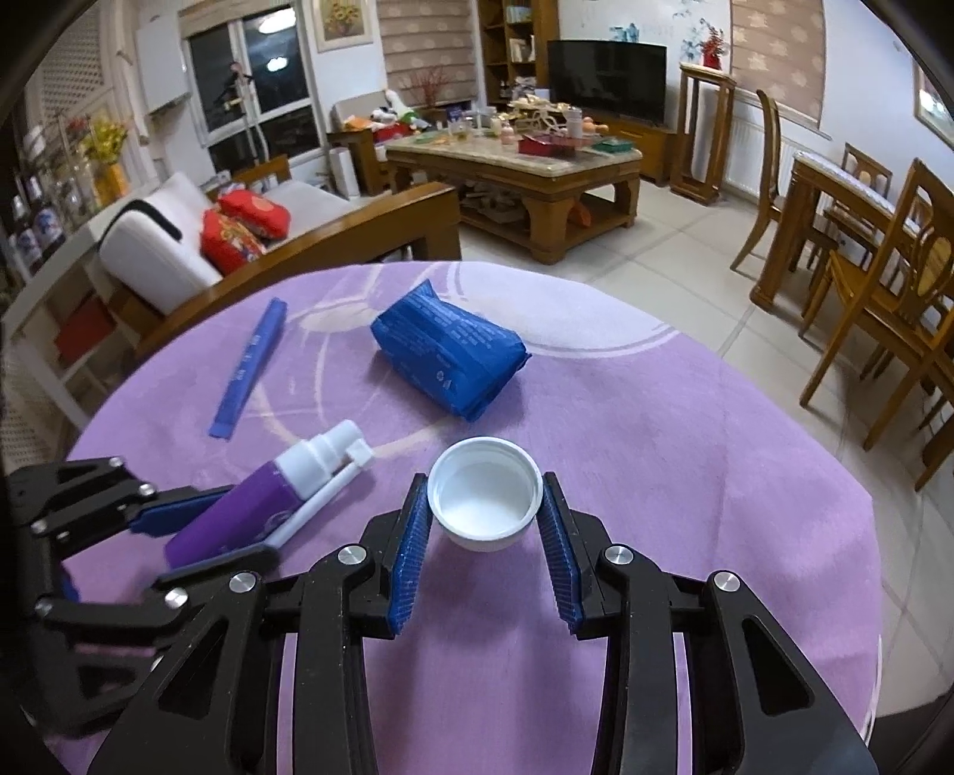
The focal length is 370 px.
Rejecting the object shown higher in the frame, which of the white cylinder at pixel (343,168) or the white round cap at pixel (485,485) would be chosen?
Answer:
the white round cap
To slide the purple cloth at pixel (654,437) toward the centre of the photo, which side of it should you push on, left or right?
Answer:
right
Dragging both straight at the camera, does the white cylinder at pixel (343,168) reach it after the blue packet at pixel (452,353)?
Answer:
yes
